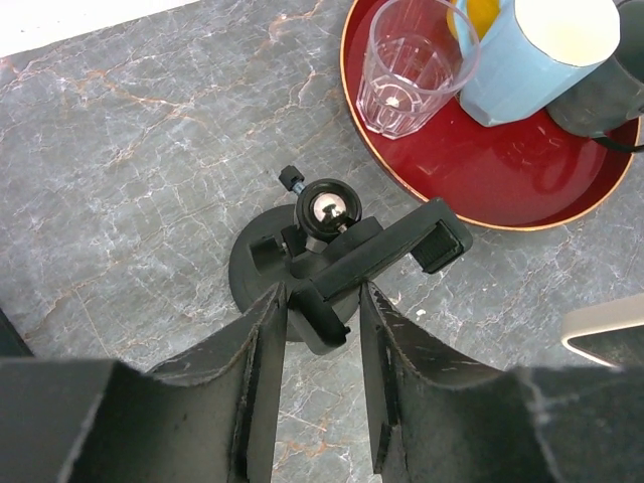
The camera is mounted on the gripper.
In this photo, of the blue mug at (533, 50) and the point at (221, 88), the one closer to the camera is the blue mug at (533, 50).
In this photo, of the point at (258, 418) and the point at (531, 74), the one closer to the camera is the point at (258, 418).
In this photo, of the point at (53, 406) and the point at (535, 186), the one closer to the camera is the point at (53, 406).
